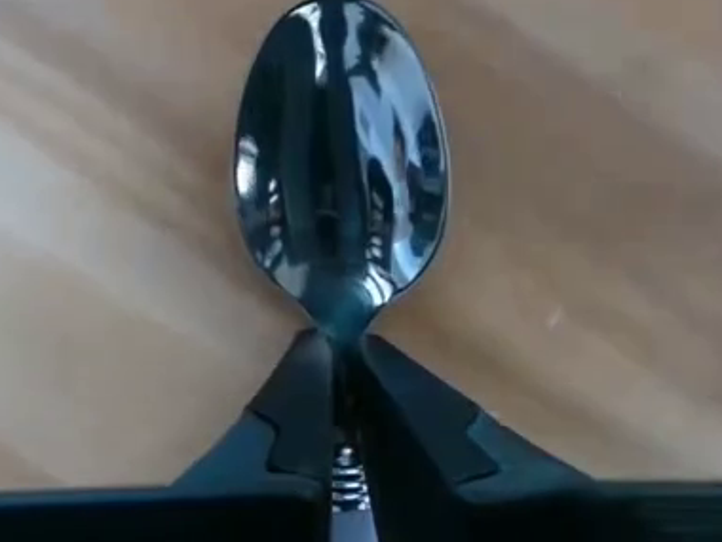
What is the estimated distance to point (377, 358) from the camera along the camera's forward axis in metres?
0.092

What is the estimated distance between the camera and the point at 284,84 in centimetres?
9.5

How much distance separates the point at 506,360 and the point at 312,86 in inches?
2.42

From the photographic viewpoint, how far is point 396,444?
0.077 m

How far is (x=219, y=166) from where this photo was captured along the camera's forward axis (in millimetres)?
108

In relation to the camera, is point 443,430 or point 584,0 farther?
point 584,0

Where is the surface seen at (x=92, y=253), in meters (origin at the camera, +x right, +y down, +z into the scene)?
(-0.049, -0.003, 0.108)

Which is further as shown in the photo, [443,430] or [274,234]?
[274,234]

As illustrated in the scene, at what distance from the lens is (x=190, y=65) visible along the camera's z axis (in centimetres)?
10.6

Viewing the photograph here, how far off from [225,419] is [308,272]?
3.6cm

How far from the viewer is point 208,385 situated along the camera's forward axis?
114 millimetres

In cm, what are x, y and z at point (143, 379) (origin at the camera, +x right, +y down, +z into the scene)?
(-4.1, 2.0, 11.2)

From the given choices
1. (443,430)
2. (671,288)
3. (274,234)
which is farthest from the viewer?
(671,288)

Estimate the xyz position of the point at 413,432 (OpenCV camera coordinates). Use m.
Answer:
(0.006, 0.018, 0.071)

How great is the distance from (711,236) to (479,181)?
4.4 centimetres

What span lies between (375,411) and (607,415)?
0.190 feet

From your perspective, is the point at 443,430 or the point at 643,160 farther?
the point at 643,160

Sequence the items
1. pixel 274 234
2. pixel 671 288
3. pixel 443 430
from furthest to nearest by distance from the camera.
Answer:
pixel 671 288
pixel 274 234
pixel 443 430

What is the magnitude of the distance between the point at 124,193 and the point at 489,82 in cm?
6.8

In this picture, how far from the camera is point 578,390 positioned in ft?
0.395

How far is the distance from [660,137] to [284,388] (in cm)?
8.3

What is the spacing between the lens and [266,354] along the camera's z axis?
0.114m

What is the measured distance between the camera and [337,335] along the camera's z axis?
0.331 feet
